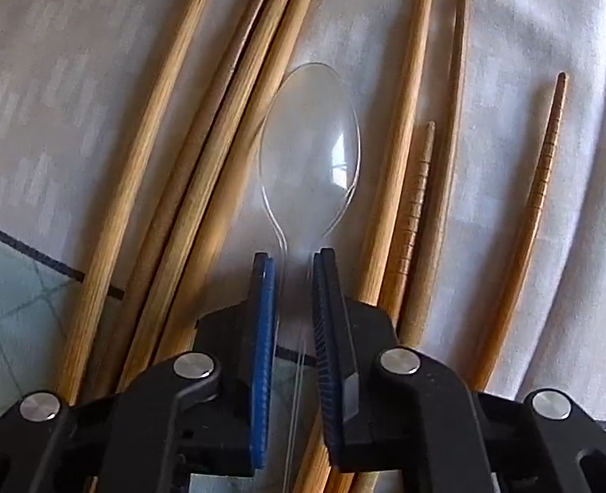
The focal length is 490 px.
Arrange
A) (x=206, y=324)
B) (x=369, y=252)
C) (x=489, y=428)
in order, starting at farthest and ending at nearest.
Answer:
(x=369, y=252), (x=206, y=324), (x=489, y=428)

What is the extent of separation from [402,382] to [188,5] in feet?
0.386

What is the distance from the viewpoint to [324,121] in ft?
0.432

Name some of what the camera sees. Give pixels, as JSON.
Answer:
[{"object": "clear plastic spoon", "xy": [310, 151]}]

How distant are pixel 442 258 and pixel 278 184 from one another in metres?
0.049

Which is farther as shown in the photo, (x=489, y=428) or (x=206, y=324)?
(x=206, y=324)

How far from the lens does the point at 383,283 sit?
0.422 feet

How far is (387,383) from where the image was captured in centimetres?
8.2

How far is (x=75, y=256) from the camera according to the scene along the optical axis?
0.134 m

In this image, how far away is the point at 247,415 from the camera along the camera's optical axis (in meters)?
0.079

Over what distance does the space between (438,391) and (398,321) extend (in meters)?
0.051

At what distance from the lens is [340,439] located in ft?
0.250

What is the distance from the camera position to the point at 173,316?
0.130 m

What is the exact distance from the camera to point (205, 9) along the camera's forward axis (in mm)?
134

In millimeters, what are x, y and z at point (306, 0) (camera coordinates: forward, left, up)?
(130, -2, 71)

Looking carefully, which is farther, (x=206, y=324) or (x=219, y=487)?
(x=219, y=487)

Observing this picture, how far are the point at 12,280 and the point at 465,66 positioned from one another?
15.2 cm

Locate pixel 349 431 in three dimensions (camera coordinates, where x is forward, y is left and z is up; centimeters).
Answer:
(7.6, -0.8, -3.1)
